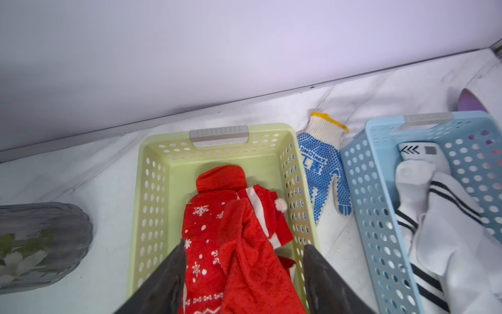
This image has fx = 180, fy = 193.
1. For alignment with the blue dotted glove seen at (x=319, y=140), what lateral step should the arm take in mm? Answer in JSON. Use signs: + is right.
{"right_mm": 133}
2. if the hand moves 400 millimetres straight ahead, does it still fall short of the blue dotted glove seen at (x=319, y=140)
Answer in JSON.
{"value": false}
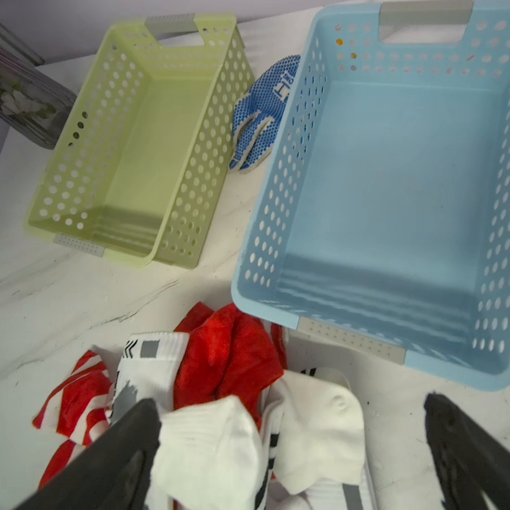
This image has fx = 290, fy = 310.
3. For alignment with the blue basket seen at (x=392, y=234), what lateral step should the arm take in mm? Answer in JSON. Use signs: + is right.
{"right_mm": 105}
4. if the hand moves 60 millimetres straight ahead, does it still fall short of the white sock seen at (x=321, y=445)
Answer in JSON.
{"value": true}
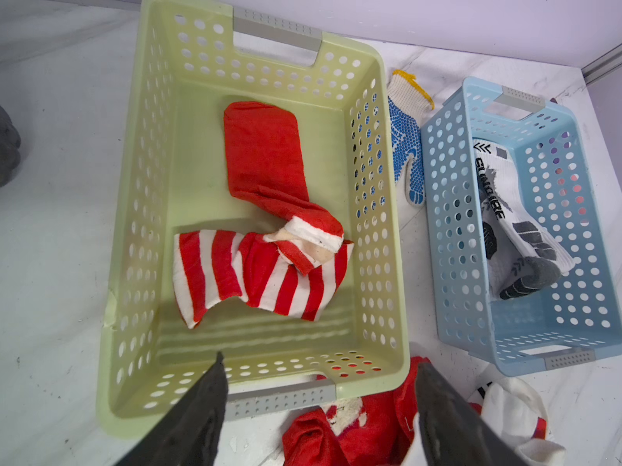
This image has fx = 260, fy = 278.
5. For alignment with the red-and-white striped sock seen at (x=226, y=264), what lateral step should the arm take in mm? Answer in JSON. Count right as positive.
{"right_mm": -81}
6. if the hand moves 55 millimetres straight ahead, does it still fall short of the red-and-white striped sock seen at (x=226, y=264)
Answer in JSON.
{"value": true}
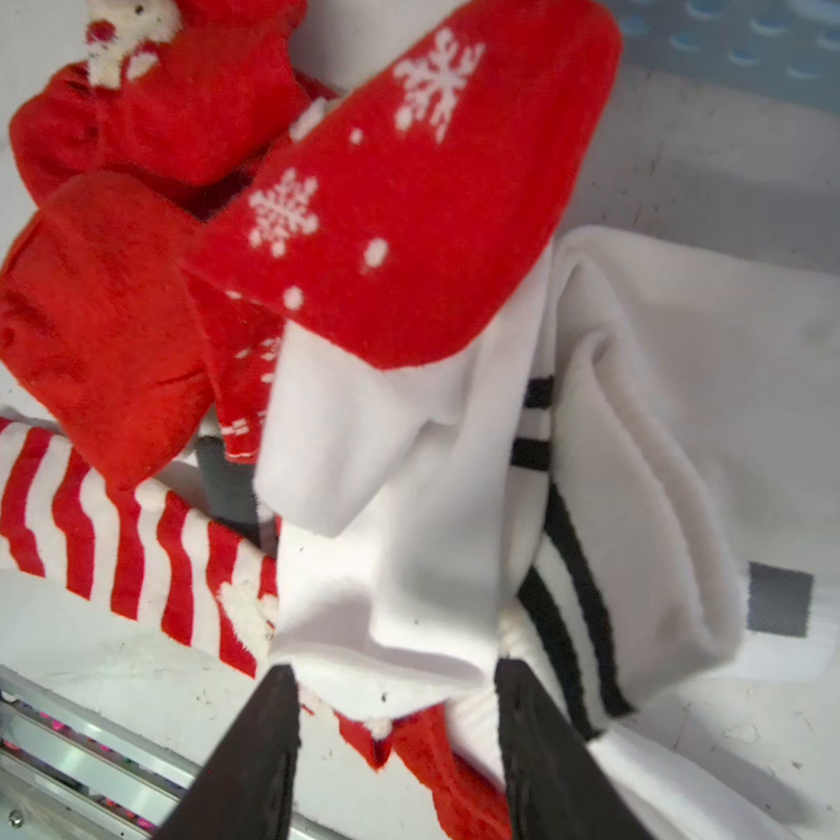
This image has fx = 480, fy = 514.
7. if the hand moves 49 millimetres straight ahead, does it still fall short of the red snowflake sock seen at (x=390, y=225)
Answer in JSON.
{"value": false}
